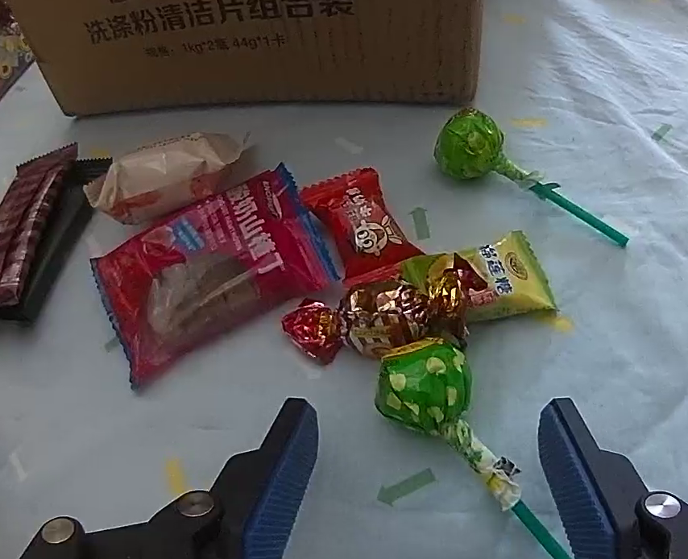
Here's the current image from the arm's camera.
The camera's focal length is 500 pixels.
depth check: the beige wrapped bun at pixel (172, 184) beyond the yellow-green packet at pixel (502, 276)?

Yes.

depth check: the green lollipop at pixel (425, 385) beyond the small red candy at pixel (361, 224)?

No.

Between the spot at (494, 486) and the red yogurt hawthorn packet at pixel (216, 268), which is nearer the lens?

The spot at (494, 486).

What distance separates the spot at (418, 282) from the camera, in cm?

14.0 cm.

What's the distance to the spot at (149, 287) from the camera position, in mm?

156 mm.

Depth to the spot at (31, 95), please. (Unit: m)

0.291 m.

